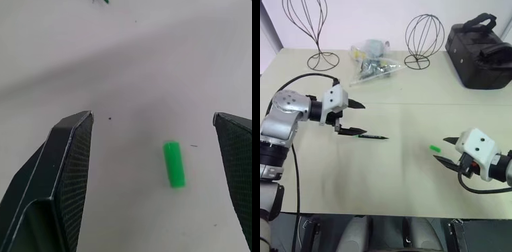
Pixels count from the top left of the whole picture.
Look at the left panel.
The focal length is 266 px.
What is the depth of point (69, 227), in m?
0.067
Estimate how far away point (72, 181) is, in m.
0.071
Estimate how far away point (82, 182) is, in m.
0.081
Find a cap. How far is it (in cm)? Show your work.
Pixel: (174, 163)
Edges: (170, 141), (178, 187)
Size in pixels = √((178 - 170)² + (187 - 141)²) = 47 px
Physical size ≈ 3.2 cm
Depth = focal length × physical size / size in pixels = 266 × 3.2 / 47 = 18.1 cm
